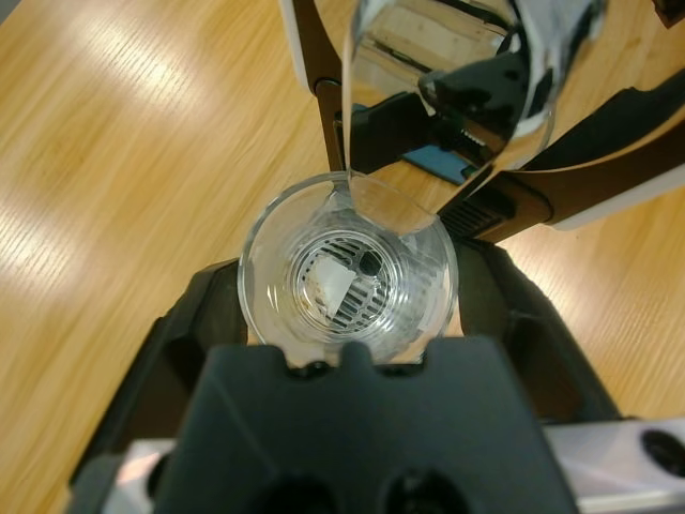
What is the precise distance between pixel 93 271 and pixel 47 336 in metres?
0.052

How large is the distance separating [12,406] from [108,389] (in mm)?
70

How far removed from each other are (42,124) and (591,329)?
0.415 m

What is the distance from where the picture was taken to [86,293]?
0.212 meters

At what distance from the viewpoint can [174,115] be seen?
0.228 m

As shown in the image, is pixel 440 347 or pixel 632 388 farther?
pixel 632 388

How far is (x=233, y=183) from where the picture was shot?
22.2 centimetres

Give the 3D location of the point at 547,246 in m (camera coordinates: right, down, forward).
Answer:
(0.135, -0.021, 0.216)

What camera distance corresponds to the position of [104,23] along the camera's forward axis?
0.780ft

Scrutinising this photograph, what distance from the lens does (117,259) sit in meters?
0.215

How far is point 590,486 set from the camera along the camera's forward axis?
4.3cm

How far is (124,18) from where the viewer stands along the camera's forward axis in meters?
0.238

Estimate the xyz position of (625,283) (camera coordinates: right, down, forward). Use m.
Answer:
(0.187, 0.004, 0.213)

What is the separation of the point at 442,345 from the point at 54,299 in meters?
0.266

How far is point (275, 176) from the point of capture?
8.77 inches

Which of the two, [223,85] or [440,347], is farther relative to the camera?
[223,85]

